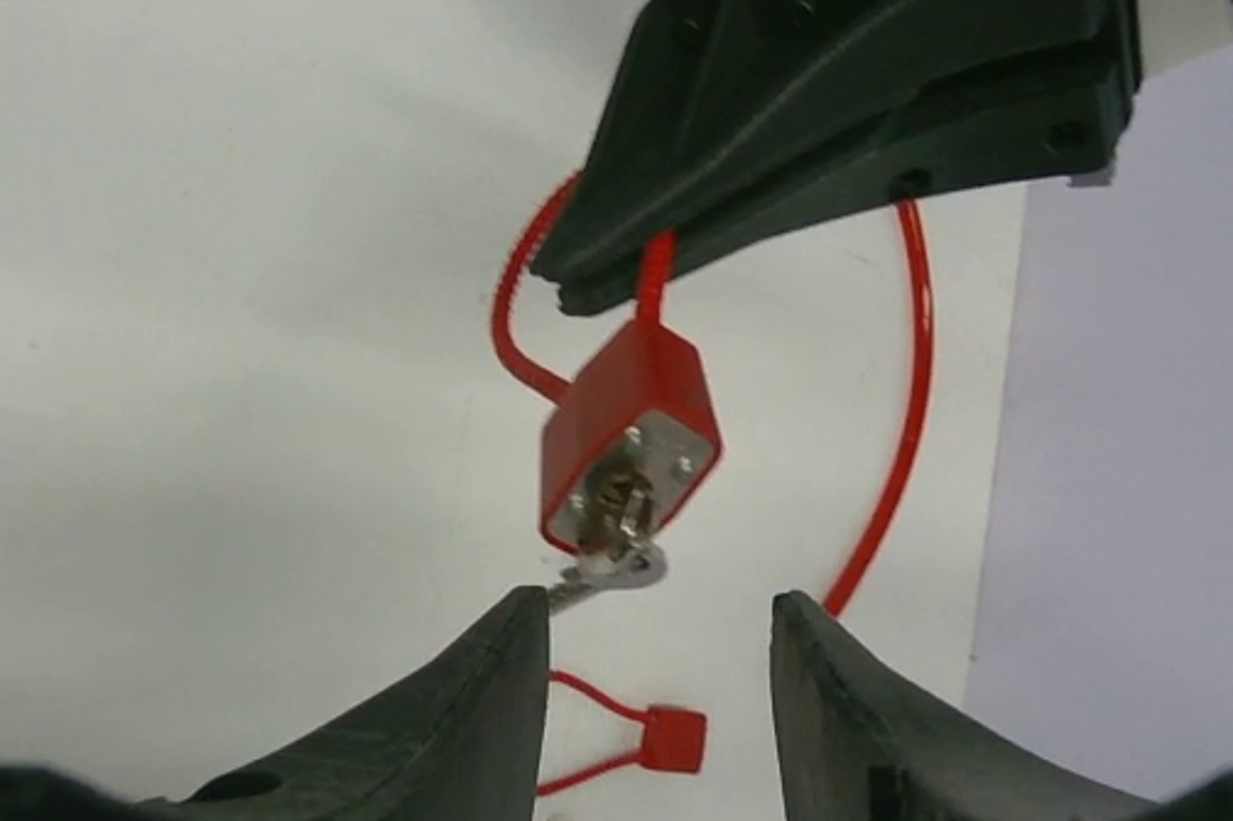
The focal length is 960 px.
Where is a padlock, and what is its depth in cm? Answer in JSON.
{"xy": [631, 437], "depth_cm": 14.8}
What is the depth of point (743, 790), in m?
0.580
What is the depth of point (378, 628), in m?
0.419
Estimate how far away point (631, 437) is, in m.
0.148
